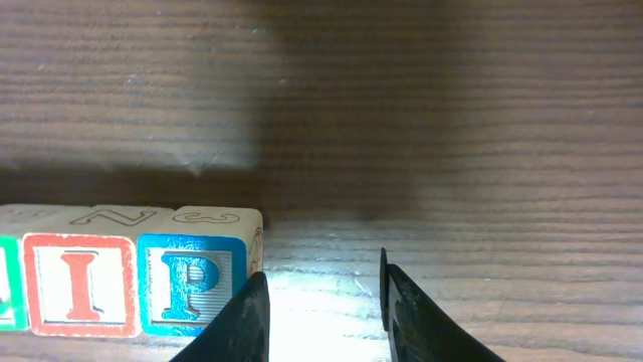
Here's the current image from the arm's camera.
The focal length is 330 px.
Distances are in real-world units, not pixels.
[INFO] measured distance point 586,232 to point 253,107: 5.1 inches.
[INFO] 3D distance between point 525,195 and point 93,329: 5.7 inches.
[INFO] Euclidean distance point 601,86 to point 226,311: 5.5 inches.
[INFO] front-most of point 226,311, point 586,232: Point 226,311.
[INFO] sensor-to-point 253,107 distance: 4.4 inches.
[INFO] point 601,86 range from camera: 4.4 inches.
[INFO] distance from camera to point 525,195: 4.6 inches.
